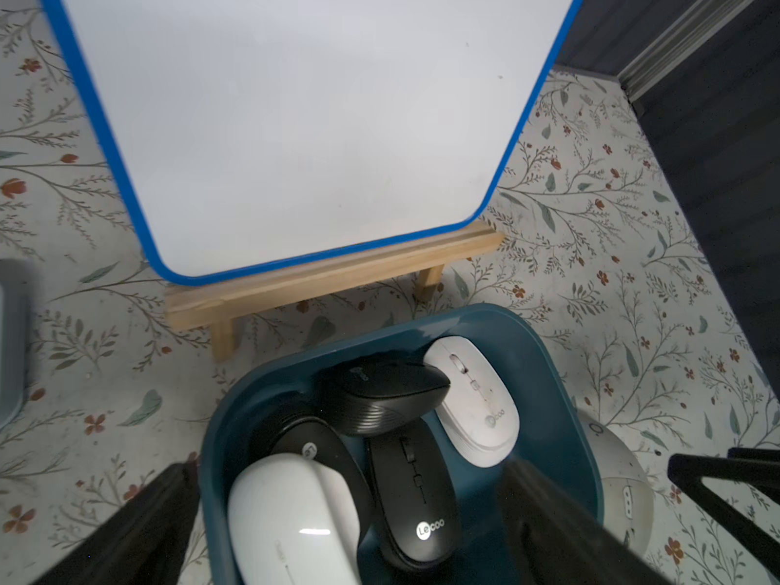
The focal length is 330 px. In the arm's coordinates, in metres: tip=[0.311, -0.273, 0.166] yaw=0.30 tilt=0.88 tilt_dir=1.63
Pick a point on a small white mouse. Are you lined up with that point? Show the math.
Small white mouse: pixel (474, 404)
Spot straight below the gripper: (294, 455)
Gap right in the image ≈ 0.141 m
Gap up in the image ≈ 0.030 m
Image right, in the arm's axes = (cos(yaw), sin(yaw)) = (cos(0.30), sin(0.30)) = (0.955, 0.296)
Image up, in the arm's axes = (-sin(yaw), cos(yaw)) = (-0.296, 0.955)
Move = gap right × image right + gap up × image up = 0.141 × (0.955, 0.296) + 0.030 × (-0.296, 0.955) = (0.126, 0.070) m
New position = tip + move = (0.311, -0.273) + (0.126, 0.070) = (0.437, -0.203) m
Length of the move = √(0.126² + 0.070²) = 0.144 m
Lined up (within 0.02 m)? 0.144 ≥ 0.02, so no
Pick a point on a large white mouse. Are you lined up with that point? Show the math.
Large white mouse: pixel (296, 511)
Spot straight below the gripper: (294, 455)
Gap right in the image ≈ 0.002 m
Gap up in the image ≈ -0.026 m
Image right, in the arm's axes = (cos(yaw), sin(yaw)) = (cos(0.30), sin(0.30)) = (0.955, 0.296)
Image up, in the arm's axes = (-sin(yaw), cos(yaw)) = (-0.296, 0.955)
Move = gap right × image right + gap up × image up = 0.002 × (0.955, 0.296) + (-0.026) × (-0.296, 0.955) = (0.010, -0.024) m
New position = tip + move = (0.311, -0.273) + (0.010, -0.024) = (0.321, -0.297) m
Length of the move = √(0.010² + (-0.024)²) = 0.026 m
Lined up (within 0.02 m)? 0.026 ≥ 0.02, so no
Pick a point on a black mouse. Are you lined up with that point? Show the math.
Black mouse: pixel (414, 502)
Spot straight below the gripper: (294, 455)
Gap right in the image ≈ 0.085 m
Gap up in the image ≈ -0.029 m
Image right, in the arm's axes = (cos(yaw), sin(yaw)) = (cos(0.30), sin(0.30)) = (0.955, 0.296)
Image up, in the arm's axes = (-sin(yaw), cos(yaw)) = (-0.296, 0.955)
Move = gap right × image right + gap up × image up = 0.085 × (0.955, 0.296) + (-0.029) × (-0.296, 0.955) = (0.090, -0.003) m
New position = tip + move = (0.311, -0.273) + (0.090, -0.003) = (0.401, -0.276) m
Length of the move = √(0.090² + (-0.003)²) = 0.090 m
Lined up (within 0.02 m)? 0.090 ≥ 0.02, so no
